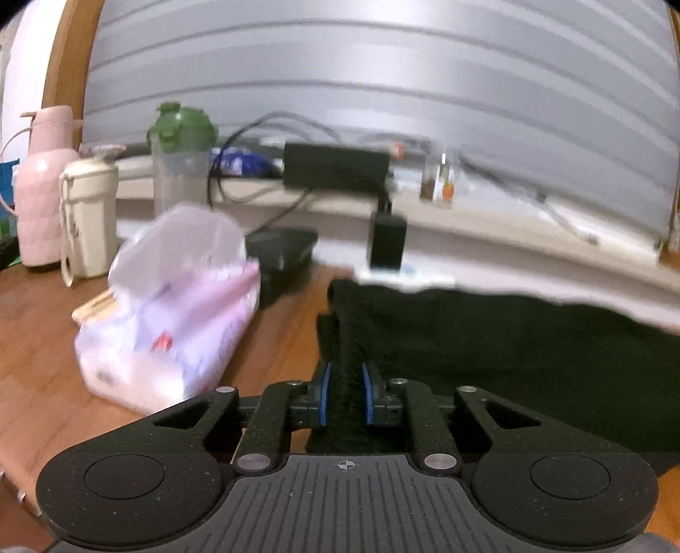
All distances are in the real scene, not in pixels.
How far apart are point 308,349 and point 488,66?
501 mm

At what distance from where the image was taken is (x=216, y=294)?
8.78 inches

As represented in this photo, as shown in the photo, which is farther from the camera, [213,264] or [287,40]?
[287,40]

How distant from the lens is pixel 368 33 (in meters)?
0.386

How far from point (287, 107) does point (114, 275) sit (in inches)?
16.63

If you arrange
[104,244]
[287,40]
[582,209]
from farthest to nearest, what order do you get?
[582,209] → [287,40] → [104,244]

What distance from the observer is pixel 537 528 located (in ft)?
0.116

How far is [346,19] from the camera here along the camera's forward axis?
37.8 centimetres

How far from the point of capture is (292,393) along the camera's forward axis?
0.097 meters

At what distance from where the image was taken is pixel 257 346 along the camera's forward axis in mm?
261

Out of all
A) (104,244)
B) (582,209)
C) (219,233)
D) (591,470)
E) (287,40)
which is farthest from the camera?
(582,209)

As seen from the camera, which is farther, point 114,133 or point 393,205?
point 114,133

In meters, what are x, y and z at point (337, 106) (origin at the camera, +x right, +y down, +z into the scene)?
(-0.016, -0.291, 0.444)

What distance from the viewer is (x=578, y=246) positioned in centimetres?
37.0

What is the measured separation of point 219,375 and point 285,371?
0.055 metres

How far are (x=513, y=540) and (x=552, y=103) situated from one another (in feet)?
1.956

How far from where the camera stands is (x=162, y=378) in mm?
155

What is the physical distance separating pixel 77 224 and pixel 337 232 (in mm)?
361

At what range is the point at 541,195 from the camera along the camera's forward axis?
46.8cm

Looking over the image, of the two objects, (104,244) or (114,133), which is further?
(114,133)

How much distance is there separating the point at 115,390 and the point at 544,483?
0.734 ft

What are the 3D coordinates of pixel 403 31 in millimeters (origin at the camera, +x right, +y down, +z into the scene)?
(90, -413, 377)

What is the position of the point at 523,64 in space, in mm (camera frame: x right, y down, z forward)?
(294, -376, 368)
